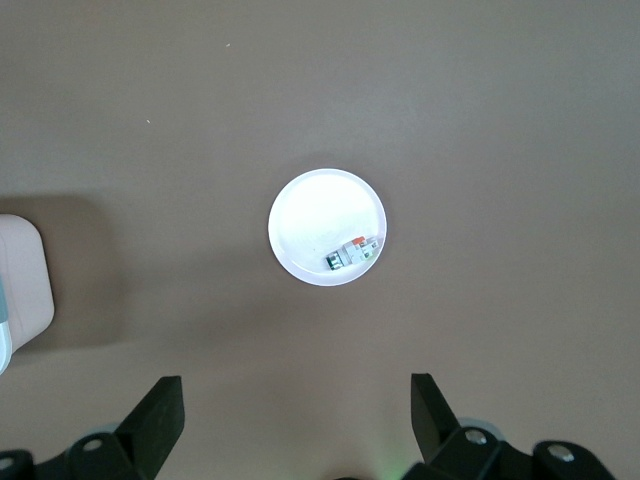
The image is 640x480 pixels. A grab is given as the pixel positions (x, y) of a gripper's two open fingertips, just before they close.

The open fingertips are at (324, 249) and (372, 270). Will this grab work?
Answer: Yes

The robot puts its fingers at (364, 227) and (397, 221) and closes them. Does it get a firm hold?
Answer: Yes

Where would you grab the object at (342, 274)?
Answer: [[266, 246], [288, 239]]

